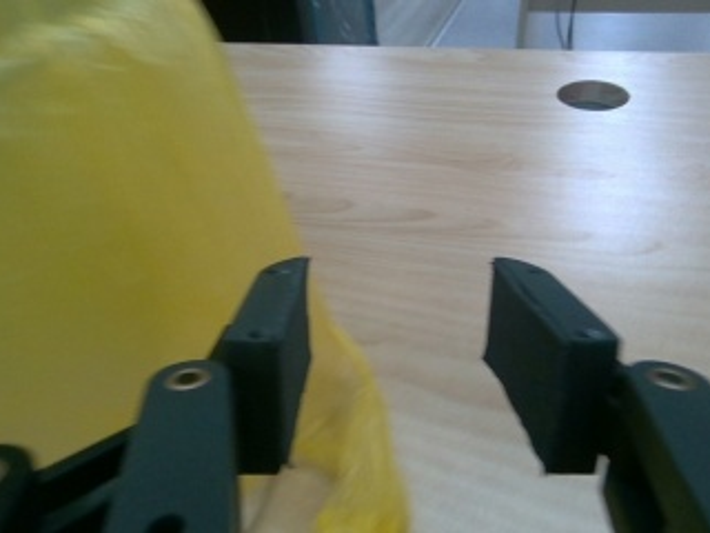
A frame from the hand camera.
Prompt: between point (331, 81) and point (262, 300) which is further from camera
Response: Point (331, 81) sits farther back.

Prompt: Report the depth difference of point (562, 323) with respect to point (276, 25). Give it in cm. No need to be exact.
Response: Roughly -125 centimeters.

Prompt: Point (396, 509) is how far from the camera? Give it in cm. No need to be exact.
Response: I'd estimate 16 centimeters.

